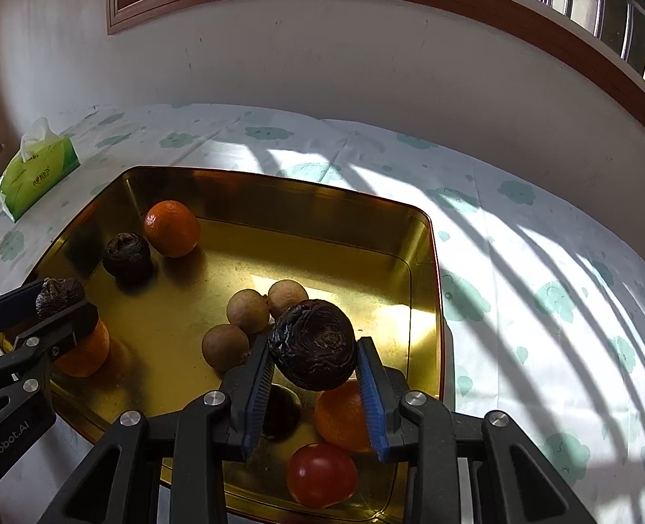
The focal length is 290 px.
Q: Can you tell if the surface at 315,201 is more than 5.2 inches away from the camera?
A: yep
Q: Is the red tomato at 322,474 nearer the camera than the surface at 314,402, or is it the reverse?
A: Between the red tomato at 322,474 and the surface at 314,402, the one more in the foreground is the red tomato at 322,474.
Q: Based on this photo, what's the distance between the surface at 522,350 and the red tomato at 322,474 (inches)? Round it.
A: The red tomato at 322,474 lies at a distance from the surface at 522,350 of about 6 inches.
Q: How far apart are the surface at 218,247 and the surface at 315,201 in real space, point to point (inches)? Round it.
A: A string stretched from the surface at 218,247 to the surface at 315,201 would measure 3 inches.
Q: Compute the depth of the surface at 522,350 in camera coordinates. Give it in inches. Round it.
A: The z-distance from the camera to the surface at 522,350 is 6 inches.
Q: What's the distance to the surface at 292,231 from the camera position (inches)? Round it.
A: The camera sees the surface at 292,231 at a depth of 8 inches.
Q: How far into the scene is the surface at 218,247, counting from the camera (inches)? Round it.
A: The z-distance from the camera to the surface at 218,247 is 8 inches.
